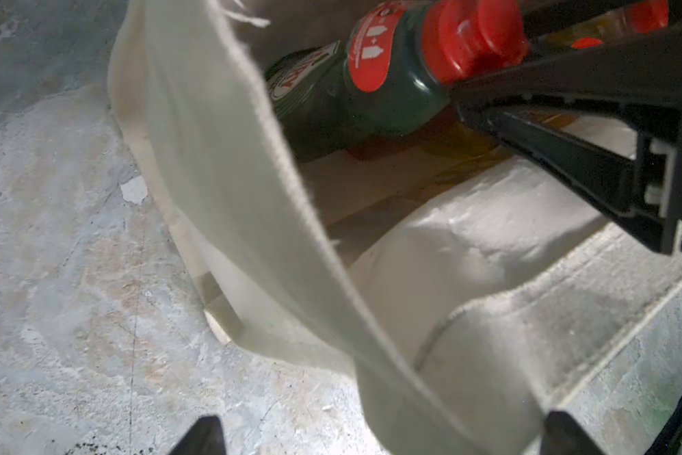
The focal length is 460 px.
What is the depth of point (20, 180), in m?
0.254
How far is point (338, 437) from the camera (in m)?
0.302
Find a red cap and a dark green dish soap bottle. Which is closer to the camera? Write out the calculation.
Red cap: pixel (475, 40), depth ≈ 15.6 cm
Dark green dish soap bottle: pixel (356, 88), depth ≈ 19.2 cm
Depths: 15.6 < 19.2
Answer: red cap
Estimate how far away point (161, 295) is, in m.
0.273
